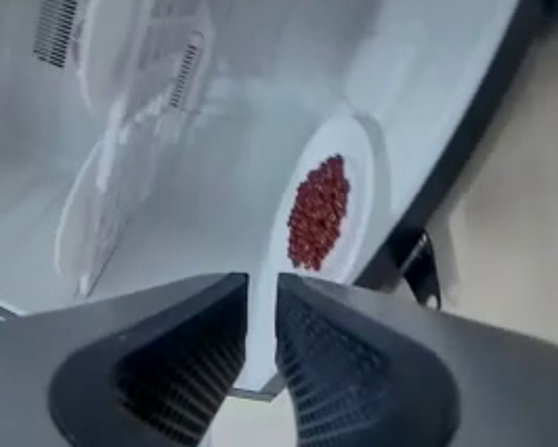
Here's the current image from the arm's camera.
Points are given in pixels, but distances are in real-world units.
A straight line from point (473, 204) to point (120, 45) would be 23.5cm long.
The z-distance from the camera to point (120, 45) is 14.1cm.
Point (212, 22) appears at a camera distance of 27.6cm.
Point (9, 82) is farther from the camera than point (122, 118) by 11.6cm.
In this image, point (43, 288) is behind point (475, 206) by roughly 6.7cm.
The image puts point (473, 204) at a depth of 19.2cm.
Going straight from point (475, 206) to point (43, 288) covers 35.0cm.
